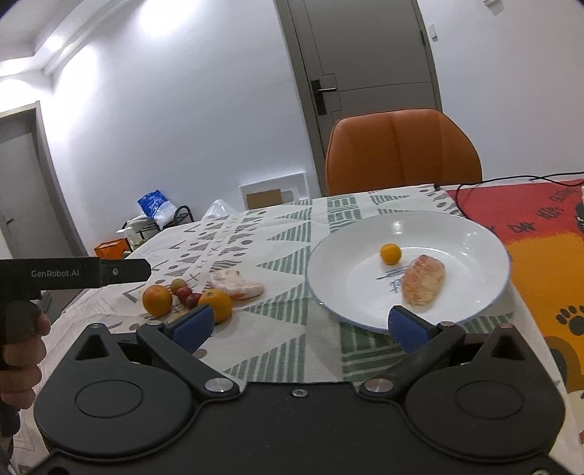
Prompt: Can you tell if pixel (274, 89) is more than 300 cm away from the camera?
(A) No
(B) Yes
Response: (A)

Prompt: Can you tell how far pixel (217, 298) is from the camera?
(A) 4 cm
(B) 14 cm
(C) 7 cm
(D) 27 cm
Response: (D)

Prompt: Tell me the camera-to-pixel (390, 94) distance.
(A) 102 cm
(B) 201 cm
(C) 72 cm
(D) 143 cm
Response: (D)

